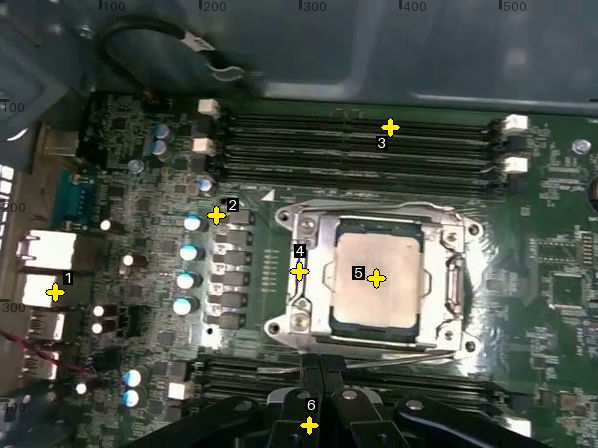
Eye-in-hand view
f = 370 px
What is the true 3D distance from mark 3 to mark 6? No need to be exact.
My estimate is 0.15 m.
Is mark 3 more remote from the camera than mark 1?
yep
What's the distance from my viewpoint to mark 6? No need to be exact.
Approximately 0.09 m.
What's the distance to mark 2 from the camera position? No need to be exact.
Maybe 0.19 m.
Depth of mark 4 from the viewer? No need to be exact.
Approximately 0.18 m.
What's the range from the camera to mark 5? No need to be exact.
0.18 m, roughly.
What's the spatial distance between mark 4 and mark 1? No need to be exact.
0.11 m
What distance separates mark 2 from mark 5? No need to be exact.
About 0.09 m, straight-line.
